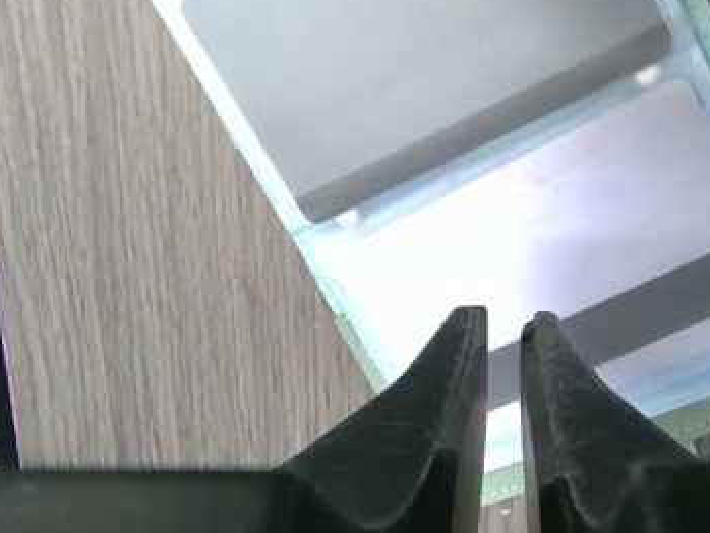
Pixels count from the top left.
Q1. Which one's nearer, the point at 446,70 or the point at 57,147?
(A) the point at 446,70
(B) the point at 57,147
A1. (A)

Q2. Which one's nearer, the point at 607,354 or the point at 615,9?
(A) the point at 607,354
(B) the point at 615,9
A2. (B)

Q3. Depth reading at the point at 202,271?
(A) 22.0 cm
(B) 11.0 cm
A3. (A)

